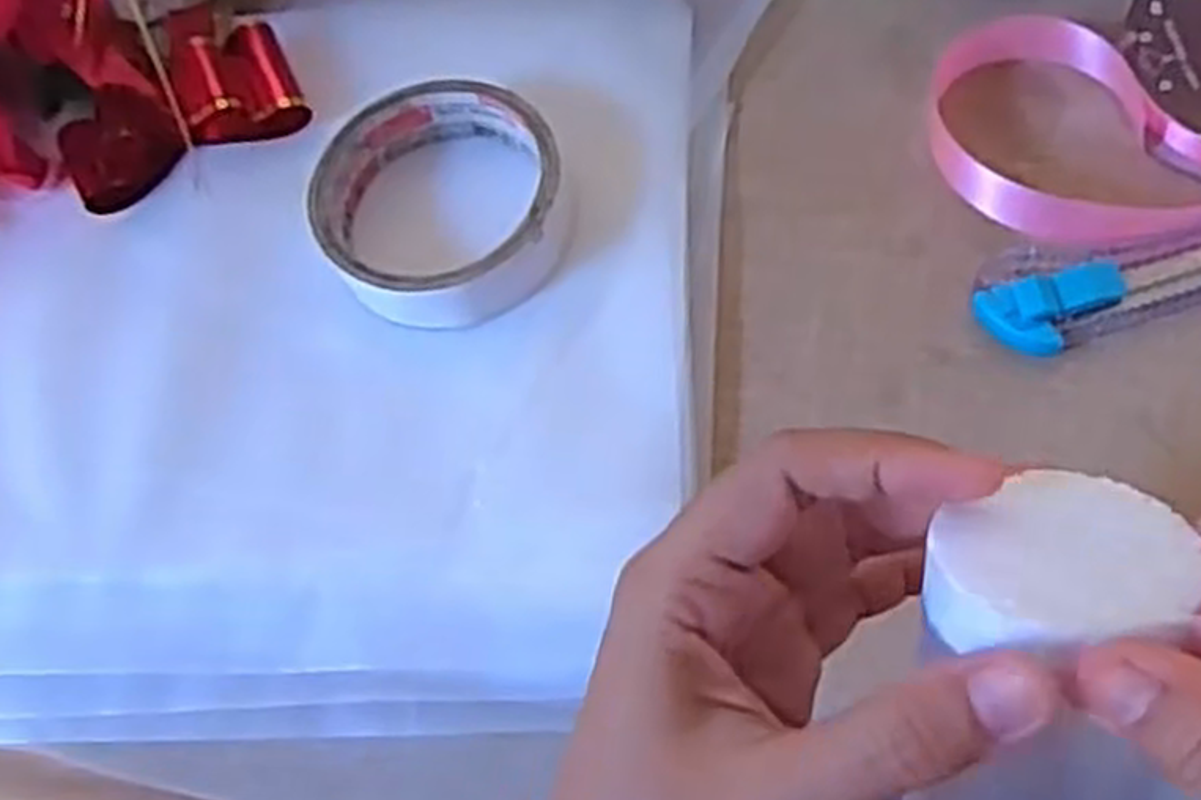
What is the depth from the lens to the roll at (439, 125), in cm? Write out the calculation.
Edge pixels: (306, 204), (570, 204)
True size parallel to the image plane: about 9.1 cm
Size in the image = 570 - 306 = 264 px
Focal length: about 1230 px
Distance from the camera = focal length * true size / size in the image = 1230 * 9.1 / 264 = 42.4 cm
